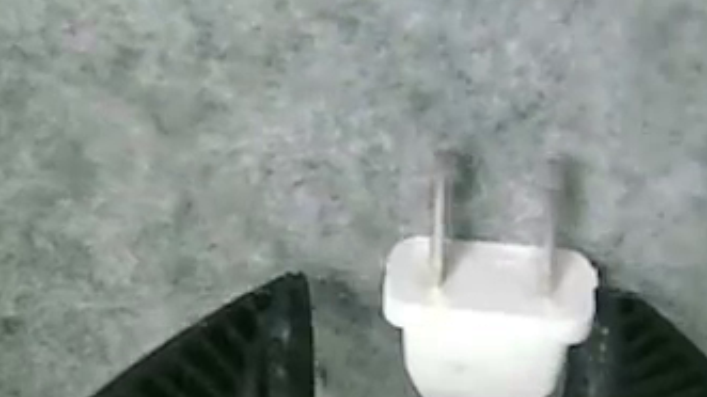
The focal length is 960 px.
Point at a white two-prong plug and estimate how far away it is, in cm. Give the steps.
Location: (490, 312)
Edge pixels: (384, 293), (559, 379)
Size in pixels = √((559 - 384)² + (379 - 293)²) = 195 px
Actual size ≈ 2.3 cm
Depth = focal length · actual size / size in pixels = 960 · 2.3 / 195 = 11.3 cm
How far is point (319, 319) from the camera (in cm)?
12.7
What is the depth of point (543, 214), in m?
0.115
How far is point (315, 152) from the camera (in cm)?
11.5
